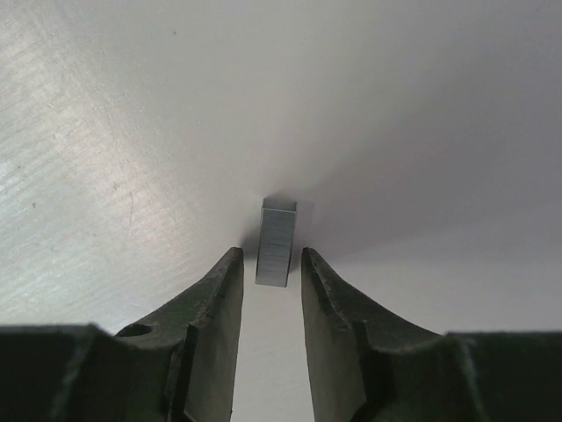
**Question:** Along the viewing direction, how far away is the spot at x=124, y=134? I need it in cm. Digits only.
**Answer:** 13

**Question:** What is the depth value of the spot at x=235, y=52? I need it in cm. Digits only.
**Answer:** 12

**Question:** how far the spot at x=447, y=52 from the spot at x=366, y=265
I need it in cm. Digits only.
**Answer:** 8

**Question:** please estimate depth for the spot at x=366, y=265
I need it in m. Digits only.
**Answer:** 0.15

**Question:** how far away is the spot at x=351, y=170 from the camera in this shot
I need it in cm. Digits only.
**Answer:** 13

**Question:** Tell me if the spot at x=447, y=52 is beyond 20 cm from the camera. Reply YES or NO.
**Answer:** NO

